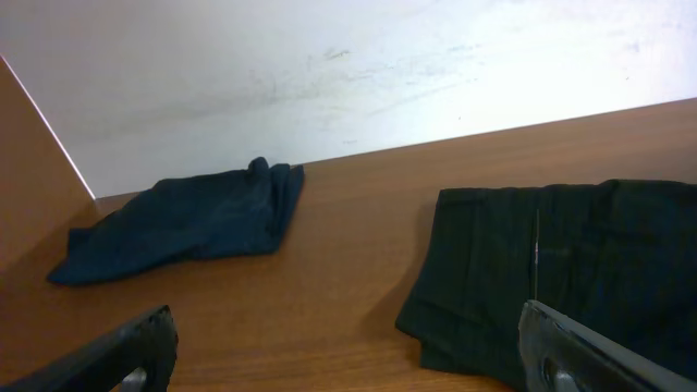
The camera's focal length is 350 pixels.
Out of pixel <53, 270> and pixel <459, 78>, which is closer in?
Closer: pixel <53, 270>
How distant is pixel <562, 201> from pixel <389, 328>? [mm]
approx 238 mm
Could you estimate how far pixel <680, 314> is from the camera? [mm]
The camera is 257 mm from pixel <680, 314>.
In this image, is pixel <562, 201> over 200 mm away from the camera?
yes
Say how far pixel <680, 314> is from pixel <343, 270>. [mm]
I get 276 mm.
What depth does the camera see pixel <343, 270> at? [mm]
Somewhere near 376 mm.
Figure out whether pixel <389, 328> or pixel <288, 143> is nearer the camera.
That's pixel <389, 328>.
